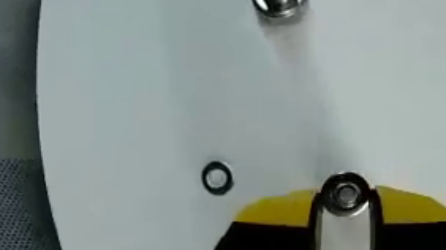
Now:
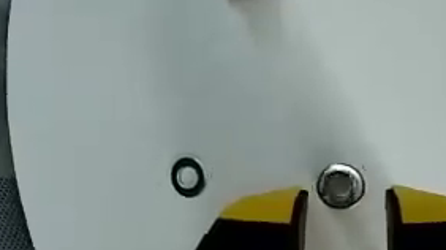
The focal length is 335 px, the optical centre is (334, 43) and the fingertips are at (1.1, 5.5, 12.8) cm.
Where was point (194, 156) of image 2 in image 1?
[223, 160]
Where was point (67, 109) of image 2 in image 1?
[98, 110]
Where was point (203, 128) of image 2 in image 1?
[232, 137]
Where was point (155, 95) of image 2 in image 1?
[188, 105]
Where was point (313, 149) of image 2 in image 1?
[323, 157]
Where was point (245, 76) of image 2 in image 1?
[273, 94]
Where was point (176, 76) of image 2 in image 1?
[209, 89]
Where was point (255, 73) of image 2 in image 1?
[281, 92]
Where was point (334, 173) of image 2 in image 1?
[342, 180]
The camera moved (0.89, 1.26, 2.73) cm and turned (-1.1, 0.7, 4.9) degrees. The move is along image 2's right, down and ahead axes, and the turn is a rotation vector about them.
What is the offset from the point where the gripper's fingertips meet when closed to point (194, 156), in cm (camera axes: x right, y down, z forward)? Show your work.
Same point in image 1: (223, 160)
Lens distortion: too large to triangulate
Estimated depth ≈ 14.4 cm
Right of the camera ≈ -6.7 cm
Down from the camera ≈ 5.5 cm
From the fingertips = (right, down, depth) - fingertips = (-6.7, 5.5, 14.4) - (1.1, 5.5, 12.8) = (-7.8, 0.0, 1.6) cm
Between the fingers? no
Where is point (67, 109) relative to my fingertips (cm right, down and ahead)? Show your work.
Same point in image 1: (98, 110)
Lens distortion: too large to triangulate
Estimated depth ≈ 15.3 cm
Right of the camera ≈ -16.4 cm
Down from the camera ≈ 4.1 cm
From the fingertips = (right, down, depth) - fingertips = (-16.4, 4.1, 15.3) - (1.1, 5.5, 12.8) = (-17.5, -1.4, 2.5) cm
Between the fingers? no
